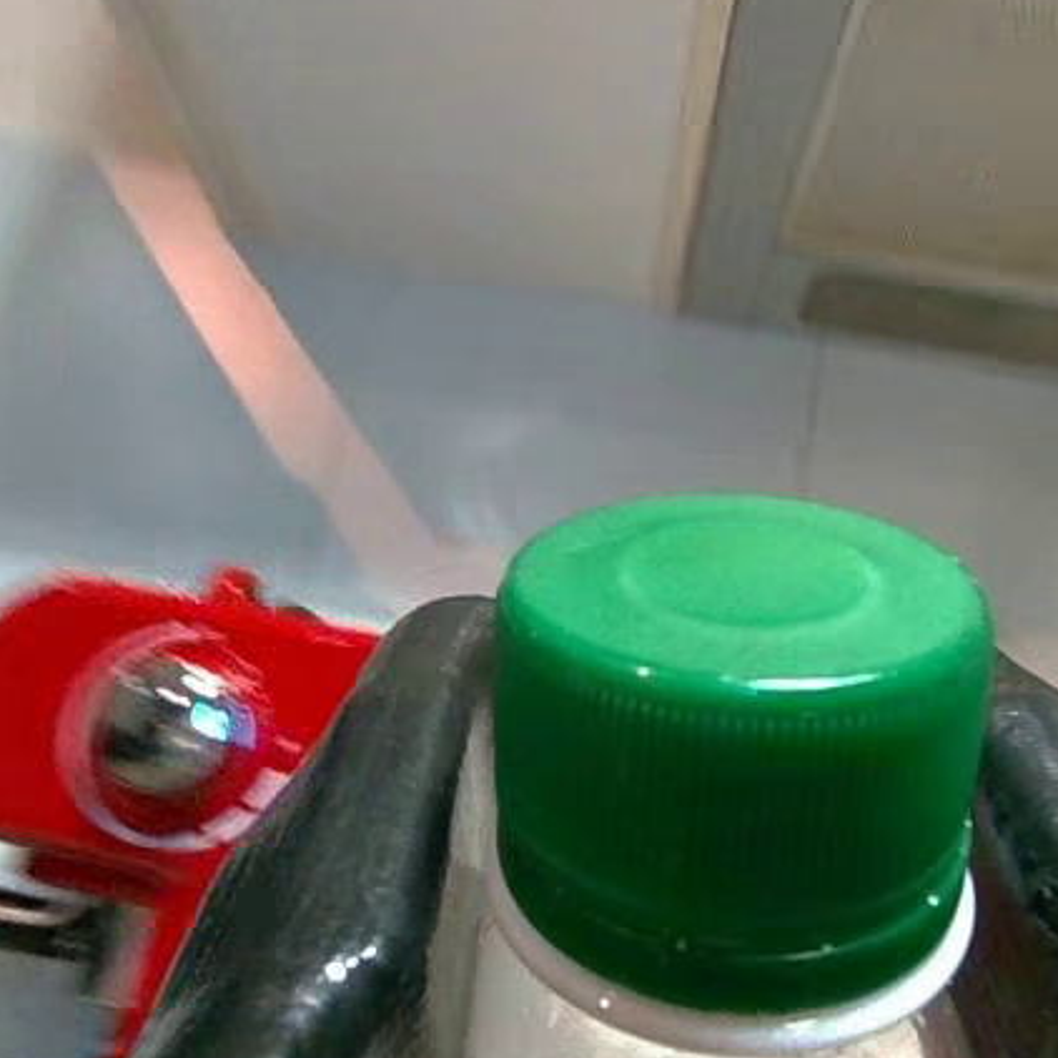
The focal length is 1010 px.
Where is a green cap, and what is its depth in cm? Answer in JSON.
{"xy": [743, 678], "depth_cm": 5.5}
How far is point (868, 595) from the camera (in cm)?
6.3
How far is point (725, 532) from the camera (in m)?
0.070
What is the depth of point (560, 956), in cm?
6.3
